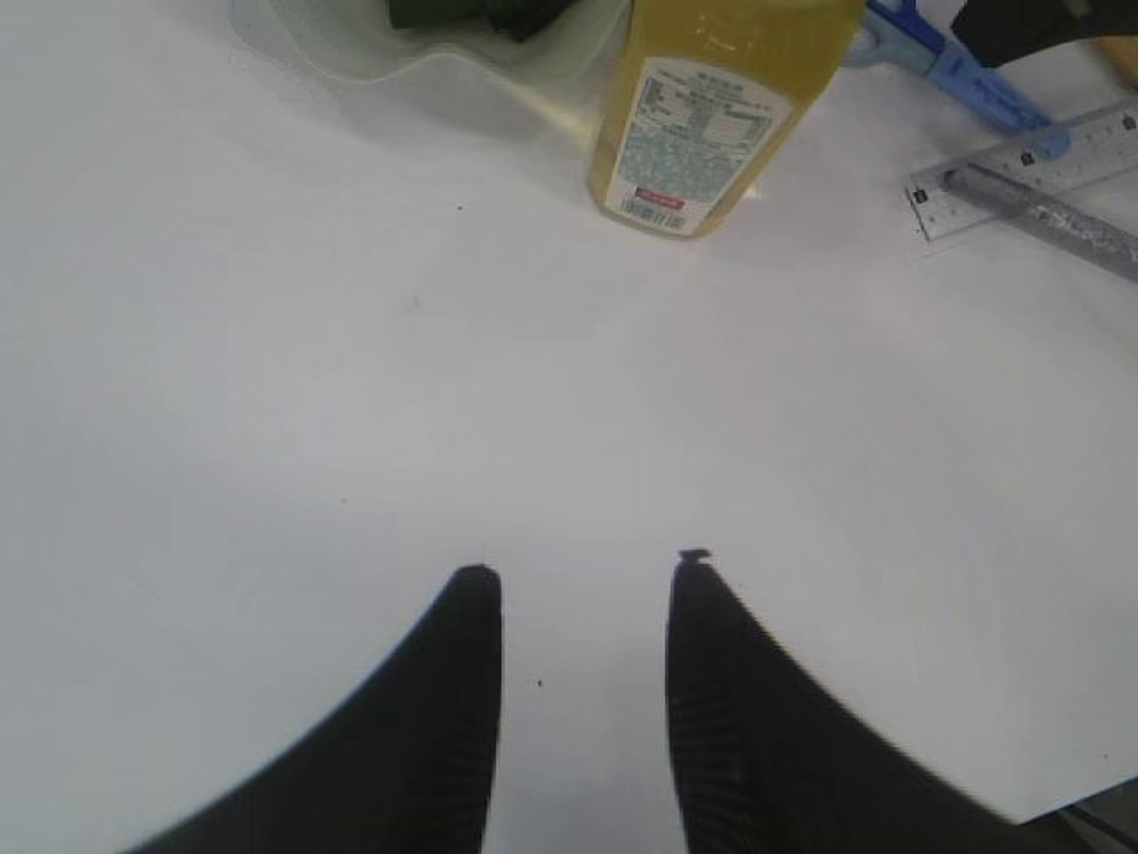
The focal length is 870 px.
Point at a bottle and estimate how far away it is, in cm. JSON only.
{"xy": [710, 107], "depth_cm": 24.8}
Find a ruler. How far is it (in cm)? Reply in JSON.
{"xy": [1023, 171], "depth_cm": 37.3}
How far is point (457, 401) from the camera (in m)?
0.338
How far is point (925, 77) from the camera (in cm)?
37.2
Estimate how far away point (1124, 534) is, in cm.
35.9
